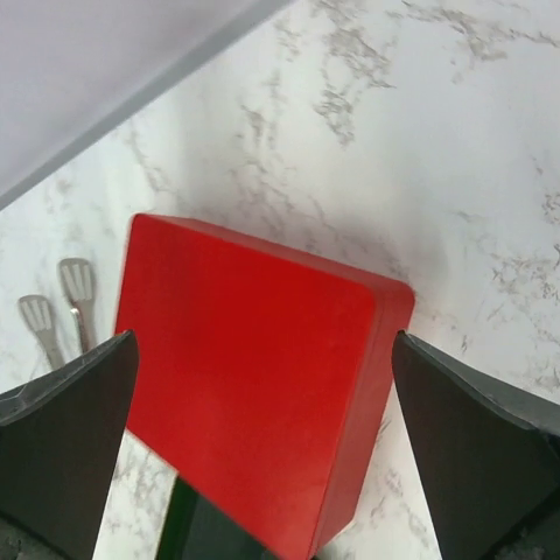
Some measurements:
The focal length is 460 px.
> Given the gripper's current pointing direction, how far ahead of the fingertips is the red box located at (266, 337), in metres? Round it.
0.09 m
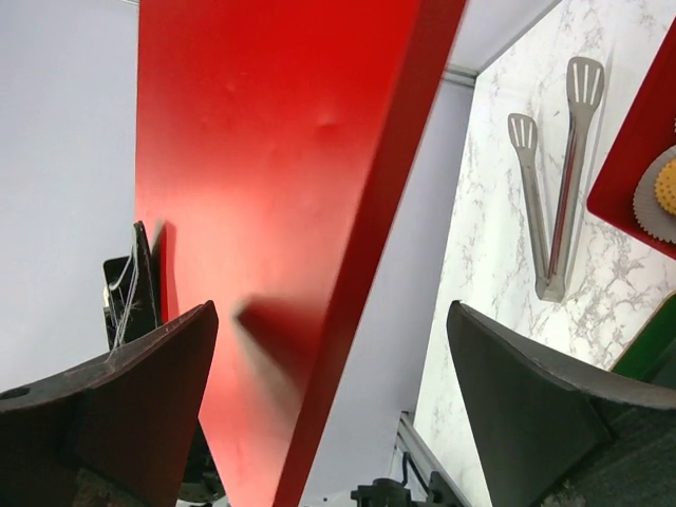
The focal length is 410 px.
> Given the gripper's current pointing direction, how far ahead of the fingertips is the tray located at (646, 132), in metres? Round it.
0.20 m
